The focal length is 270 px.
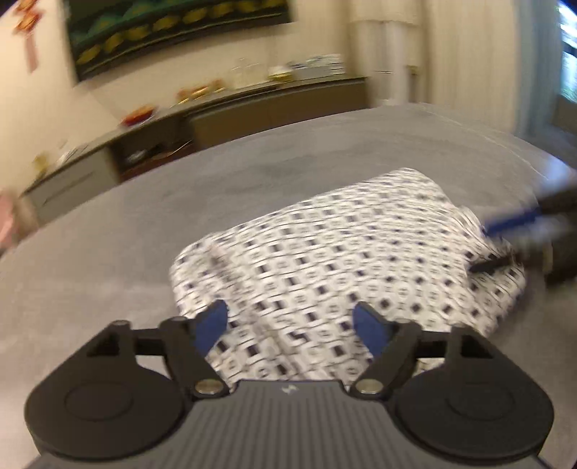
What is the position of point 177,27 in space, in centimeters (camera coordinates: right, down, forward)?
(-63.0, -123.6, 105.1)

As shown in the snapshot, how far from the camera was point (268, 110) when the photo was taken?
1349 millimetres

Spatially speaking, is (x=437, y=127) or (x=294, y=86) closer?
(x=437, y=127)

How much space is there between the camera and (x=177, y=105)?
1350 millimetres

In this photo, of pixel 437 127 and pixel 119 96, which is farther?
pixel 119 96

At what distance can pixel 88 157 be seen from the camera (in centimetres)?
106.9

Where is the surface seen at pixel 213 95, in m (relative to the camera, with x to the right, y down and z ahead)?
(-0.448, -0.892, 1.370)

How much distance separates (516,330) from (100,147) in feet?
5.22

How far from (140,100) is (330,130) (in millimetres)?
1421

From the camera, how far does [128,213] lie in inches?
13.79

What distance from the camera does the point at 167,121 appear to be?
1.32 m

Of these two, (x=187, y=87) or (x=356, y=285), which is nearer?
(x=356, y=285)

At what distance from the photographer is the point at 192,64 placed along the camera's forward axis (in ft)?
4.24

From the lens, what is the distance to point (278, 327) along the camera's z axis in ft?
0.53

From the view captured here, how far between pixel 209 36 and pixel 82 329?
67.64 inches

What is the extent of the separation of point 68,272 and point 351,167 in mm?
409

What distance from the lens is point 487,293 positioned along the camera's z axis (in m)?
0.16

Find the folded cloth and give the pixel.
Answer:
(346,252)
